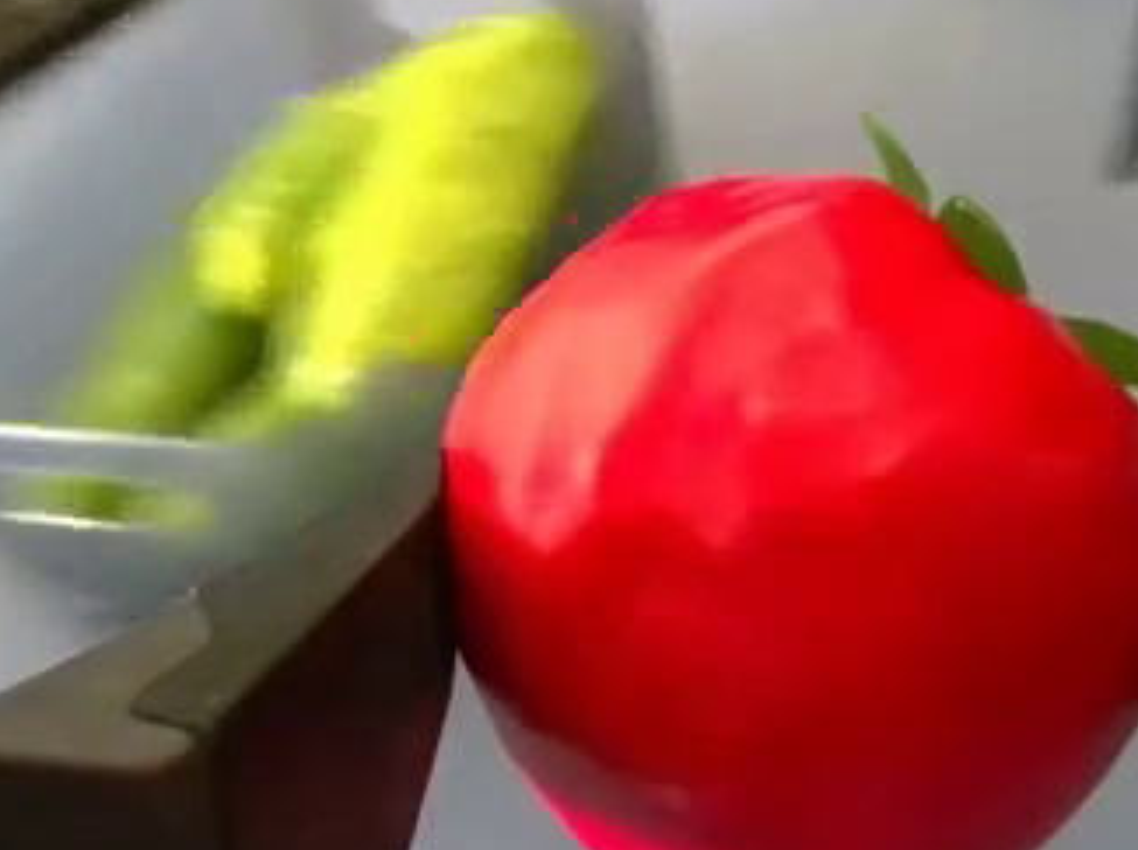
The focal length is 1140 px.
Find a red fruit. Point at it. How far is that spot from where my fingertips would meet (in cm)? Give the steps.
Where the fingertips would meet: at (804, 503), depth: about 11.0 cm
Red fruit: at (817, 498), depth: about 7.6 cm
Forward = object depth - fingertip depth = 7.6 - 11.0 = -3.4 cm
Right of the fingertips: about -0.2 cm
Down from the fingertips: about -0.6 cm
Straight-line distance = sqrt(forward^2 + right^2 + down^2) = sqrt((-3.4)^2 + (-0.2)^2 + (-0.6)^2) = 3.5 cm
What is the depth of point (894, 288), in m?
0.08
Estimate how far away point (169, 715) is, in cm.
6.0
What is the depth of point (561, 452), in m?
0.08
